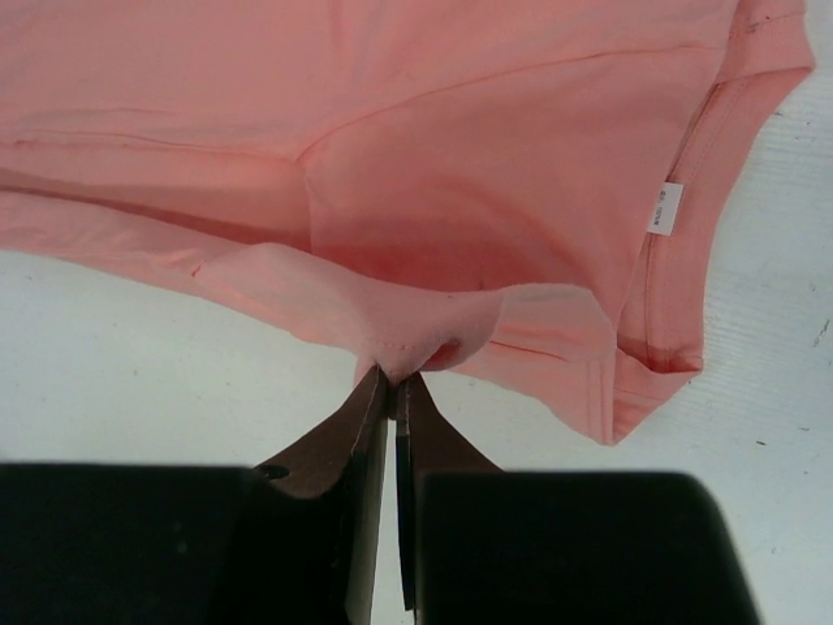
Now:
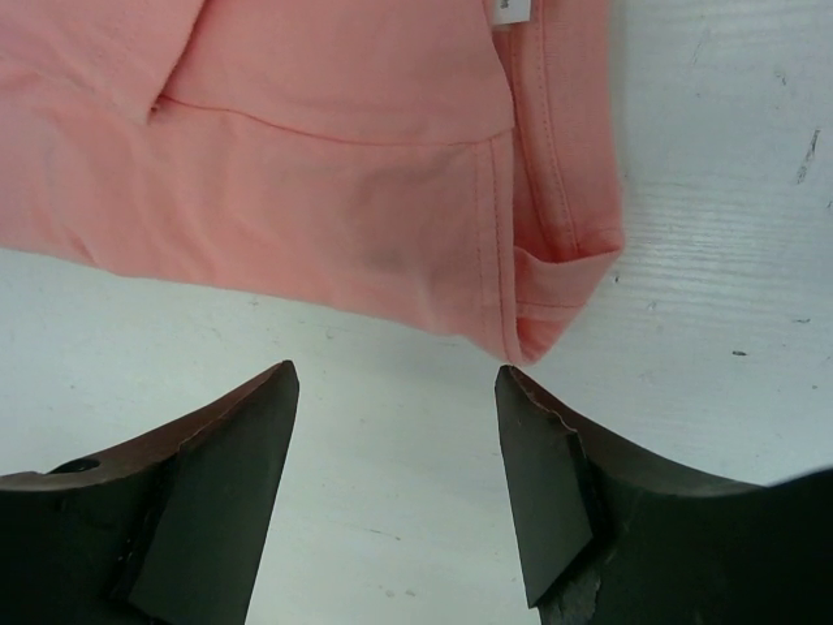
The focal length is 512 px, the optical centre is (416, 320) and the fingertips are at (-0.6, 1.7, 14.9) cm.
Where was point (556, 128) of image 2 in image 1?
[670, 293]
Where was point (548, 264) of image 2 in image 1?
[652, 372]
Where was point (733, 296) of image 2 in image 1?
[763, 405]
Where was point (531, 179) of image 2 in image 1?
[647, 315]
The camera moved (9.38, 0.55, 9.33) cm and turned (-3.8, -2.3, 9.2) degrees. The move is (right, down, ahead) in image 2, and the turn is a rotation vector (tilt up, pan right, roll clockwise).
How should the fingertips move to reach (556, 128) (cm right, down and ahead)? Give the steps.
Same point in image 1: (670, 293)
Lens distortion: small
Corrected for the turn = (670, 293) rotated by (3.8, 2.3, -9.2) degrees = (688, 215)
Parallax in x = 688 - 556 = 132 px
Pixels from centre = 688 - 416 = 272 px
Depth = (focal length * move right - pixels from centre * move ahead) / parallax = (512 * 9.38 - 272 * 9.33) / 132 = (4802.56 - 2537.76) / 132 = 2264.8 / 132 = 17.2 cm
Right of the camera = (x - centre x) * depth / focal length = (556 - 416) * 17.2 / 512 = 4.7 cm
Down from the camera = (y - centre y) * depth / focal length = (128 - 320) * 17.2 / 512 = -6.4 cm
From the fingertips = (right, down, depth) - fingertips = (4.7, -6.4, 17.2) - (-0.6, 1.7, 14.9) = (5.3, -8.1, 2.3) cm
Would closing now pinch that exact spot? no
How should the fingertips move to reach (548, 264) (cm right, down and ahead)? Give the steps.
Same point in image 1: (652, 372)
Lens distortion: small
Corrected for the turn = (652, 372) rotated by (3.8, 2.3, -9.2) degrees = (679, 298)
Parallax in x = 679 - 548 = 131 px
Pixels from centre = 679 - 416 = 263 px
Depth = (focal length * move right - pixels from centre * move ahead) / parallax = (512 * 9.38 - 263 * 9.33) / 131 = (4802.56 - 2453.79) / 131 = 2348.77 / 131 = 17.9 cm
Right of the camera = (x - centre x) * depth / focal length = (548 - 416) * 17.9 / 512 = 4.6 cm
Down from the camera = (y - centre y) * depth / focal length = (264 - 320) * 17.9 / 512 = -2.0 cm
From the fingertips = (right, down, depth) - fingertips = (4.6, -2.0, 17.9) - (-0.6, 1.7, 14.9) = (5.2, -3.7, 3.0) cm
Would closing now pinch that exact spot? no
